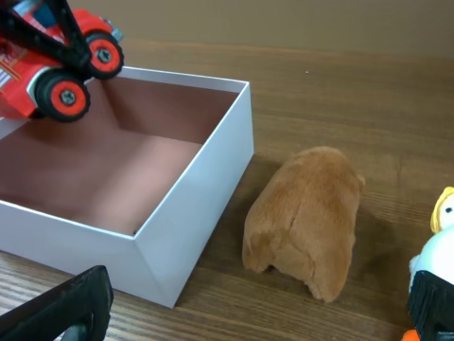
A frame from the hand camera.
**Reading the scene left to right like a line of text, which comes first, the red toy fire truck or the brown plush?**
the red toy fire truck

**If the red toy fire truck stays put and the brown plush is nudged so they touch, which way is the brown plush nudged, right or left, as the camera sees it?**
left

